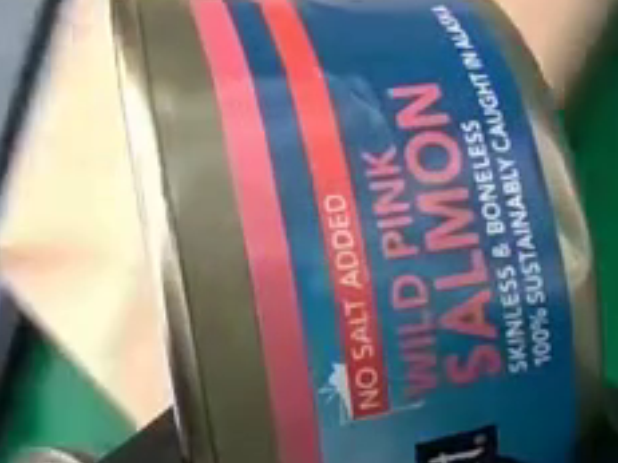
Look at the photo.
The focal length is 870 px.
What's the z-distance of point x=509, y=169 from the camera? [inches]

approximately 3.4 in

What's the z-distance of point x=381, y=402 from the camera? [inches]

approximately 3.2 in

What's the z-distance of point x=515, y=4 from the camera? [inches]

approximately 8.8 in

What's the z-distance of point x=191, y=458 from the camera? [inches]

approximately 3.2 in

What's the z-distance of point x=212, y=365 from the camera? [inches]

approximately 3.1 in

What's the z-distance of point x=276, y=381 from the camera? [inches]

approximately 3.1 in

